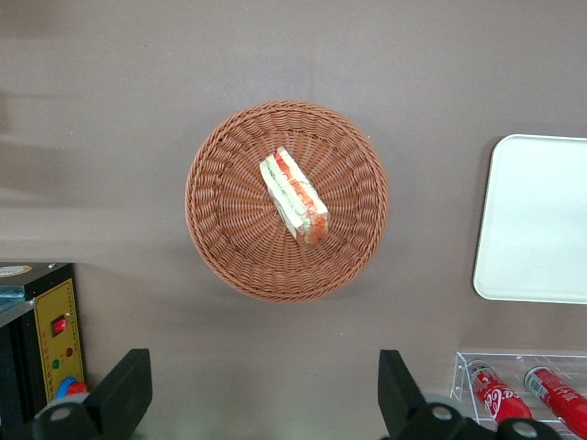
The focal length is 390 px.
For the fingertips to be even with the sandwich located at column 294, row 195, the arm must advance 0.356 metres.
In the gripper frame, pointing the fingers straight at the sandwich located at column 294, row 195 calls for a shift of 0.011 metres to the right and 0.042 metres up.
